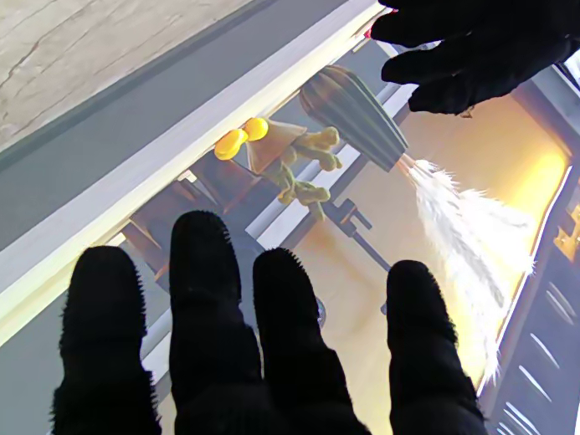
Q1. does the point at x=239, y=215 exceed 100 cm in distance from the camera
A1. No

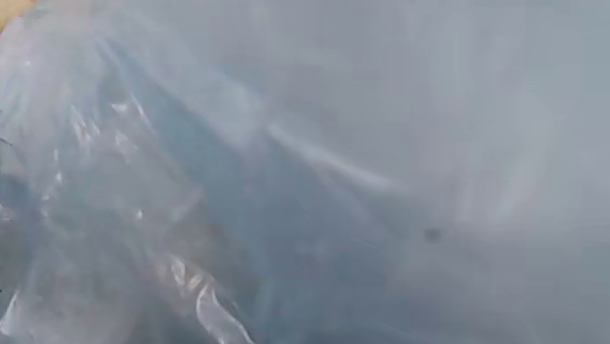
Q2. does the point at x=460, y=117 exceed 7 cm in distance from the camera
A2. Yes

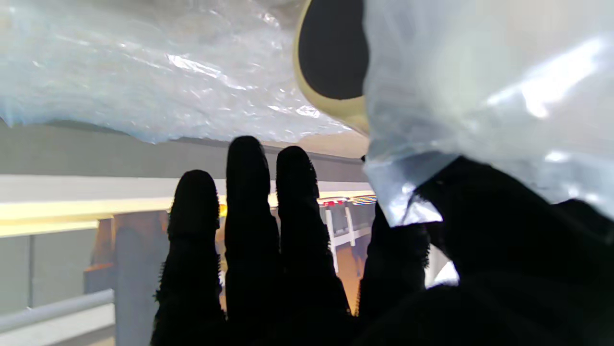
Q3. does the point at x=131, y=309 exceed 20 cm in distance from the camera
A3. Yes

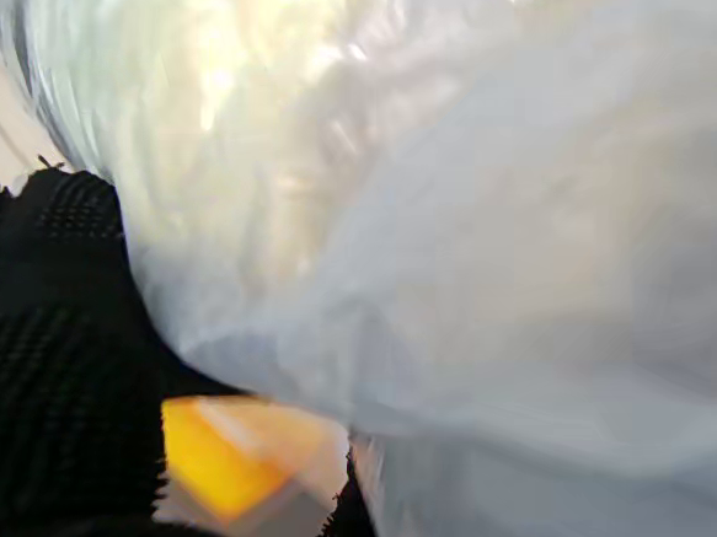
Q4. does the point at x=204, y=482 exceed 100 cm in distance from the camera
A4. No

